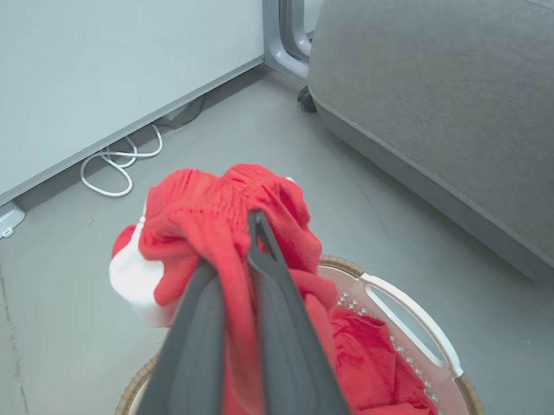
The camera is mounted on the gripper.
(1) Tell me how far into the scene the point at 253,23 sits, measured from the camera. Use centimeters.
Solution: 61.7 cm
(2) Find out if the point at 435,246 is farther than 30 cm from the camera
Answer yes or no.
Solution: yes
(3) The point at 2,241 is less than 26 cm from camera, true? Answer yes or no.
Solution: no
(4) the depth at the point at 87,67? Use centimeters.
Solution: 44.0 cm
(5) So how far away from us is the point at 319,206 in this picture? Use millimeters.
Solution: 548 mm
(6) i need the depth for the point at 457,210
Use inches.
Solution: 17.1 in
